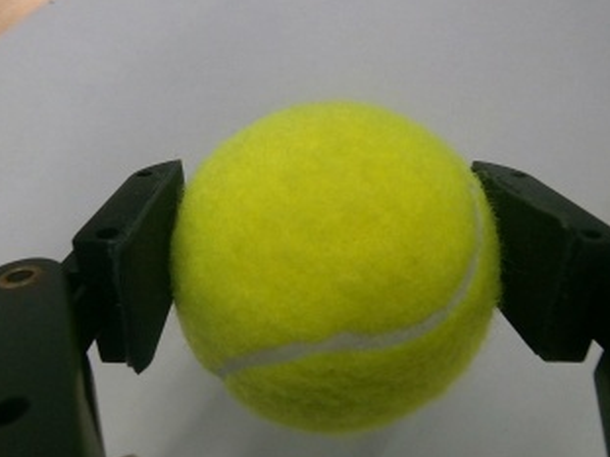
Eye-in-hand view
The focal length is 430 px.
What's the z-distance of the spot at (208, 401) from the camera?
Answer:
147 millimetres
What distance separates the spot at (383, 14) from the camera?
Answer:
195 millimetres
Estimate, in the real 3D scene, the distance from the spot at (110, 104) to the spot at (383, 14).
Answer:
129 millimetres
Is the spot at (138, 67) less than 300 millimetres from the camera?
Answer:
Yes
